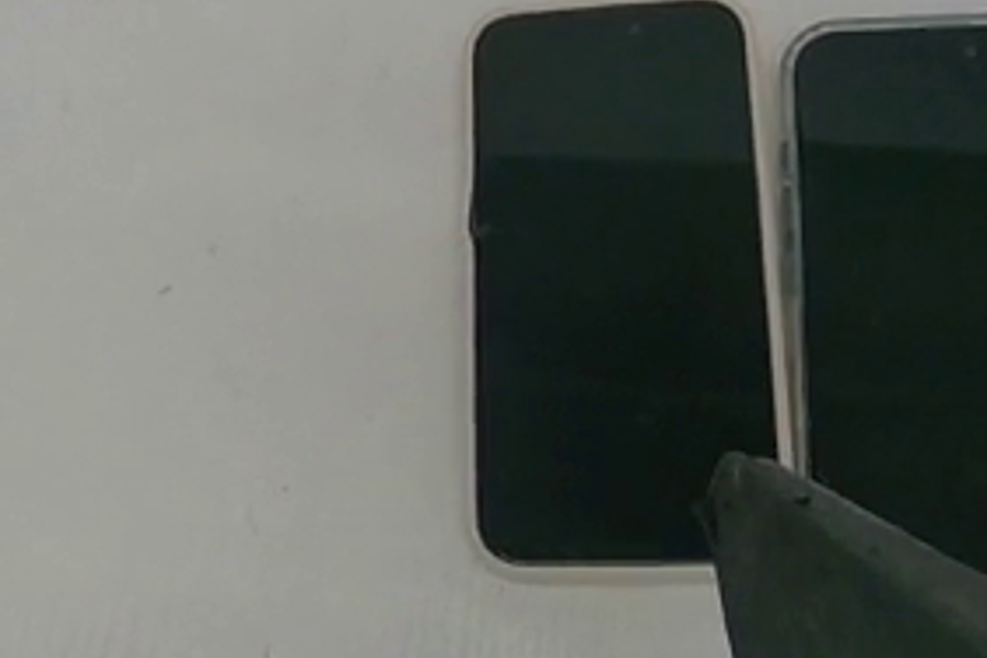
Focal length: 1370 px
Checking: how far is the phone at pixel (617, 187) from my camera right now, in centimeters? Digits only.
34.2
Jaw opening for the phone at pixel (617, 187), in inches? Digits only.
2.7
